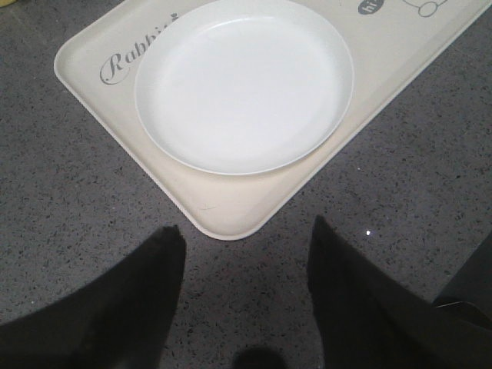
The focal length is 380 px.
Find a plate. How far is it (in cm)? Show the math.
Pixel: (244, 84)
Edges: (134, 87), (353, 87)
Size in the image = 353 - 134 = 219 px
Physical size ≈ 18.5 cm
Distance = focal length × physical size / size in the image = 380 × 18.5 / 219 = 32.1 cm
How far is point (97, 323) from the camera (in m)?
0.068
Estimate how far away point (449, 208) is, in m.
0.273
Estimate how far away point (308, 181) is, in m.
0.294
